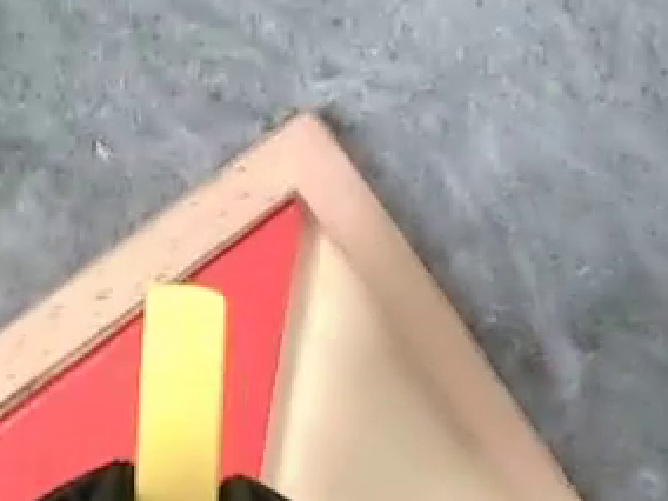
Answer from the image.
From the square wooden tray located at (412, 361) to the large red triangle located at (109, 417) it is 5.7cm.
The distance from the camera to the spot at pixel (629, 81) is 20.1cm.
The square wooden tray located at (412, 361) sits 20.0cm from the camera.
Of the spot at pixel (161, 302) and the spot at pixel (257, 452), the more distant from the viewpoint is the spot at pixel (257, 452).
